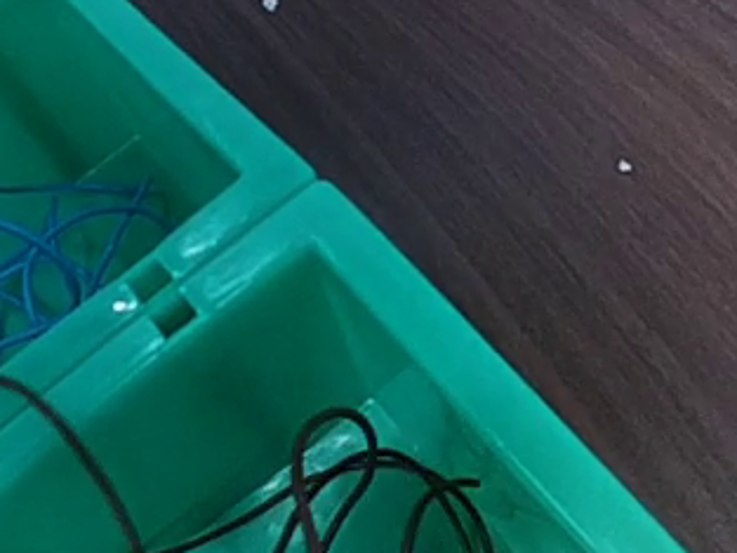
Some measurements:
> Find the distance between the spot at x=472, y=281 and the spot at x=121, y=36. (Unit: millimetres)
110 mm
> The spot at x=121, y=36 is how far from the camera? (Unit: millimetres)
165 mm
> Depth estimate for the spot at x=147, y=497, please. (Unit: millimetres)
154 mm
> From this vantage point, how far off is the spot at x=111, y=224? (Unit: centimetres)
23.6 cm
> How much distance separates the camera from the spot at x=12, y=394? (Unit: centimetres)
12.6 cm
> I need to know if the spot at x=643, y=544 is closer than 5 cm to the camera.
nope
